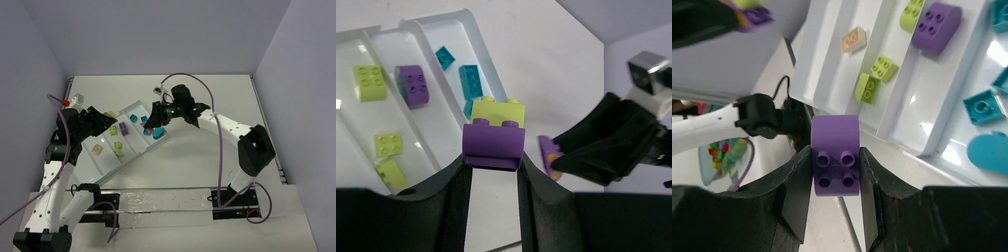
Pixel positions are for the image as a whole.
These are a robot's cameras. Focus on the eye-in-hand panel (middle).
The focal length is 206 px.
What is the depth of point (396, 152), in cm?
30.3
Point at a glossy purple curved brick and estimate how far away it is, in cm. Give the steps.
Location: (493, 144)
Opposite edges: (462, 142), (523, 147)
Span in pixels = √((523 - 462)² + (147 - 142)²) = 61 px
True span ≈ 3.1 cm
Distance = focal length · true span / span in pixels = 206 · 3.1 / 61 = 10.5 cm
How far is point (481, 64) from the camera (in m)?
0.435
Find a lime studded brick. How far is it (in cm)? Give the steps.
Location: (498, 111)
Opposite edges: (472, 109), (524, 114)
Span in pixels = √((524 - 472)² + (114 - 109)²) = 52 px
True span ≈ 3.0 cm
Distance = focal length · true span / span in pixels = 206 · 3.0 / 52 = 11.9 cm
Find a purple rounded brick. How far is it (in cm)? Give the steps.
Location: (413, 85)
Opposite edges: (399, 89), (425, 81)
Span in pixels = √((425 - 399)² + (89 - 81)²) = 27 px
True span ≈ 4.2 cm
Distance = focal length · true span / span in pixels = 206 · 4.2 / 27 = 32.0 cm
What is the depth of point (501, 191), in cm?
46.1
